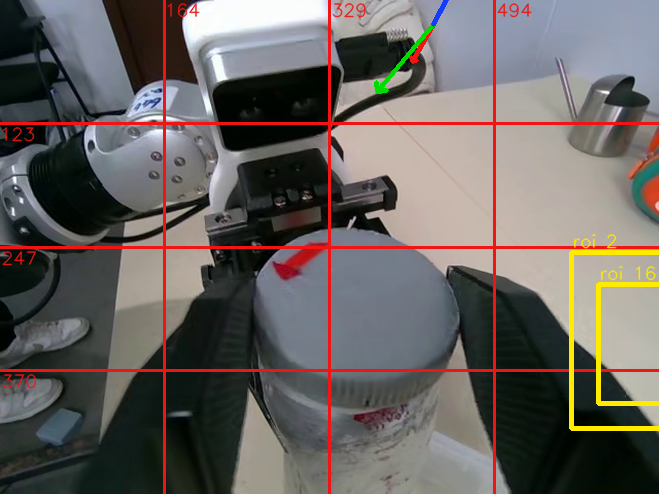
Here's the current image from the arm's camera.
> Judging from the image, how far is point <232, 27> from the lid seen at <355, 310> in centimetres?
8
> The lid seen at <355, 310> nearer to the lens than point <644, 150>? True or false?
True.
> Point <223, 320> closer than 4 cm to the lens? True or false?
False.
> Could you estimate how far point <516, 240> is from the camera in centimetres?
42
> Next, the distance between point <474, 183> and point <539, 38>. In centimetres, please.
50
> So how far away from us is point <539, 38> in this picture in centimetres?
79
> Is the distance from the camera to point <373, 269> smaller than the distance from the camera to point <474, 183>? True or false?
True.
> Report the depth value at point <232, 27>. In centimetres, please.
11
